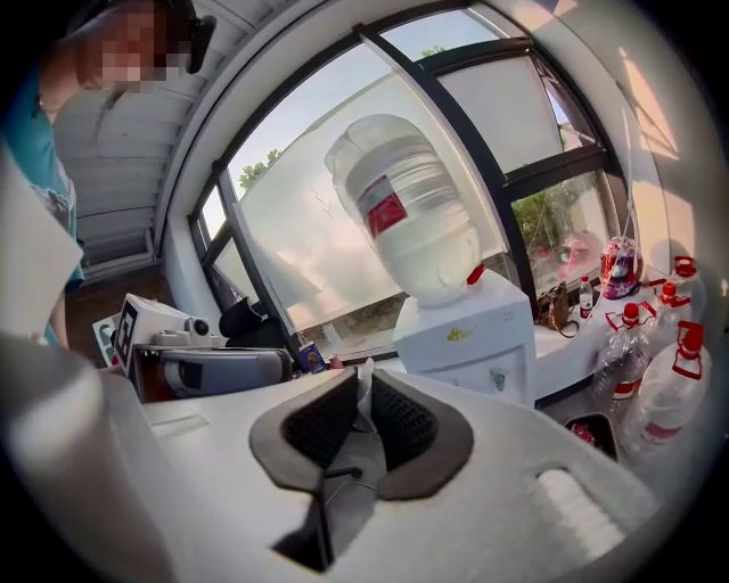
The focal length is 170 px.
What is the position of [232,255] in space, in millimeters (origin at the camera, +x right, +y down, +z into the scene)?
(-1313, -325, 1487)

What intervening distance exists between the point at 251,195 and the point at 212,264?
3.636 feet

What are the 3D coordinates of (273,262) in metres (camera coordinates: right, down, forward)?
(-0.709, -0.202, 1.278)

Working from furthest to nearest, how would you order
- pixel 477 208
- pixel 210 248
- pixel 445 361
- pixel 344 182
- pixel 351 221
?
pixel 210 248, pixel 351 221, pixel 477 208, pixel 344 182, pixel 445 361

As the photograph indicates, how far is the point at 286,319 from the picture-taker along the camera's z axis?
4.549 feet

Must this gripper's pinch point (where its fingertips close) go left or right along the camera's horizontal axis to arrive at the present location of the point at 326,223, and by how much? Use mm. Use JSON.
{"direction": "left", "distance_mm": 221}

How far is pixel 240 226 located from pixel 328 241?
0.890 meters

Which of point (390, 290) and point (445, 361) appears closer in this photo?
point (445, 361)

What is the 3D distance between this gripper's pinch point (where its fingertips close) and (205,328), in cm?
16.9

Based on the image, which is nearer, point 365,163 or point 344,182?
point 365,163

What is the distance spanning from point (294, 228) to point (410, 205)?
1024 mm

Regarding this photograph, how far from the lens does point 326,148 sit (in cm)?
87.0

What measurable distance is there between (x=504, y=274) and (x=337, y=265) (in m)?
0.979

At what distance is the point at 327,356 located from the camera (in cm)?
143.2

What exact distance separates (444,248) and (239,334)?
1167mm

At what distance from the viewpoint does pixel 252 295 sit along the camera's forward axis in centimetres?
152.5

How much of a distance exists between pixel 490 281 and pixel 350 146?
44.6 centimetres

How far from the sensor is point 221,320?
2.979 feet

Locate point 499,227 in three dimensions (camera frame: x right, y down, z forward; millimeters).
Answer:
(645, -286, 663)

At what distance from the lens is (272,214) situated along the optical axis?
1.149 meters

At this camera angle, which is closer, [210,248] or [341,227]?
[341,227]

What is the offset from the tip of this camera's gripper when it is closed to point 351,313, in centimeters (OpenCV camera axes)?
(-7.7, 13.8, 114.5)

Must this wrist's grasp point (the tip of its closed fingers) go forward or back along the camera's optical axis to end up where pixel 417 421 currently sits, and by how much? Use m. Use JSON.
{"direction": "back", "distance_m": 0.050}

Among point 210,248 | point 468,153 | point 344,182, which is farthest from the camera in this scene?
point 210,248

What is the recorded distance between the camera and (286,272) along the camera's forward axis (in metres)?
1.261

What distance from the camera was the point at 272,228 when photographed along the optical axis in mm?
1186

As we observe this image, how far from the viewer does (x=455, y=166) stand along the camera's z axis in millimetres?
695
